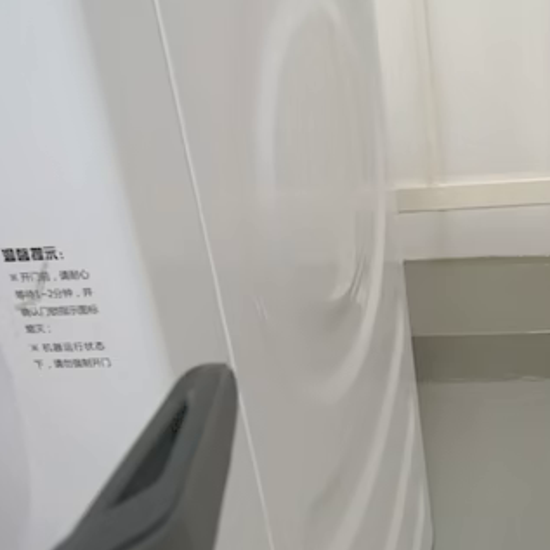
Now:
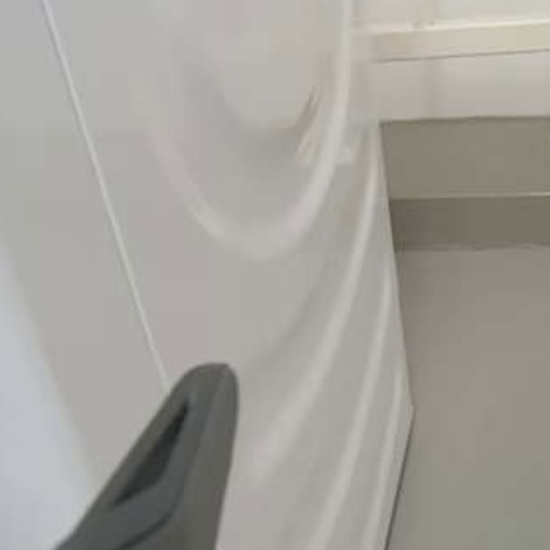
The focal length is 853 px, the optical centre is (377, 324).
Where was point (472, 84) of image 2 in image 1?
[480, 230]
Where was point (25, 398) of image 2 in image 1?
hidden
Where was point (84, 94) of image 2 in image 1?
[226, 306]
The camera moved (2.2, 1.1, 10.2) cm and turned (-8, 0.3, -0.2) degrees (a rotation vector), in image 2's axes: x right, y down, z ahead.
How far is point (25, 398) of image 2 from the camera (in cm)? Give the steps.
Same point in image 1: hidden, so can't triangulate
Depth ~ 24.0 cm
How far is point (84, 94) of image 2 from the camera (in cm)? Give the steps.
Same point in image 1: (226, 306)
Lens distortion: small
Without the rotation = (226, 306) rotated by (8, -0.3, 0.2) degrees = (220, 185)
Disparity in x = 220 - 84 = 136 px
Pixels from centre = 220 - 377 = -157 px
Depth = (focal length * move right - pixels from centre * move ahead) / disparity = (853 * 2.2 - (-157) * 10.2) / 136 = (1876.6 - (-1601.4)) / 136 = 3478 / 136 = 25.6 cm
